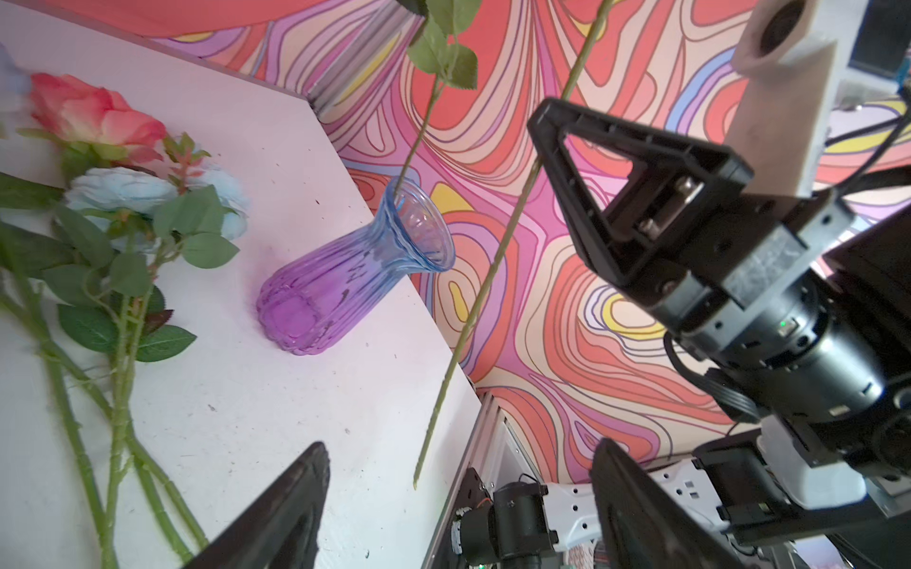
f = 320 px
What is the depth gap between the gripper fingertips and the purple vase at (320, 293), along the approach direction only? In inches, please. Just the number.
9.2
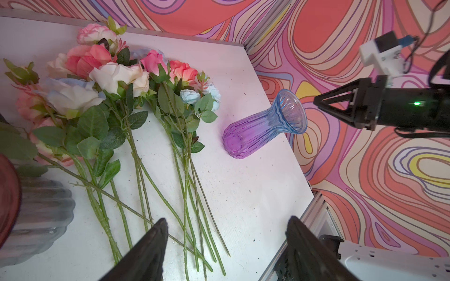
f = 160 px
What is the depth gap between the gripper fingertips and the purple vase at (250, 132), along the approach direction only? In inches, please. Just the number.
12.0
